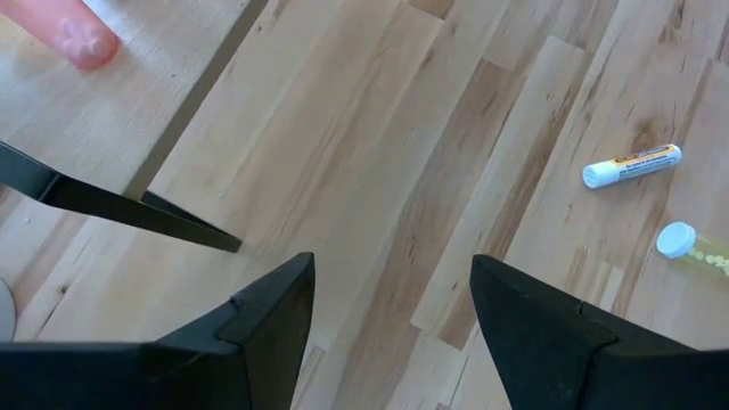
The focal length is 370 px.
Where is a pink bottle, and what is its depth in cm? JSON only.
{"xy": [62, 22], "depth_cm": 14.5}
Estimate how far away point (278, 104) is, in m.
0.31
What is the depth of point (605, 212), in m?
0.29
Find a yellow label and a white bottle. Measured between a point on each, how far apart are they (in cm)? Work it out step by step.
Yellow label: at (664, 149), depth ≈ 28.4 cm
White bottle: at (606, 172), depth ≈ 28.2 cm
Offset across the image ≈ 5.1 cm
Depth offset = 28.4 - 28.2 = 0.2 cm
Distance = sqrt(offset across the image^2 + depth offset^2) = sqrt(5.1^2 + 0.2^2) = 5.1 cm
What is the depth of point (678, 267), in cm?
28.2
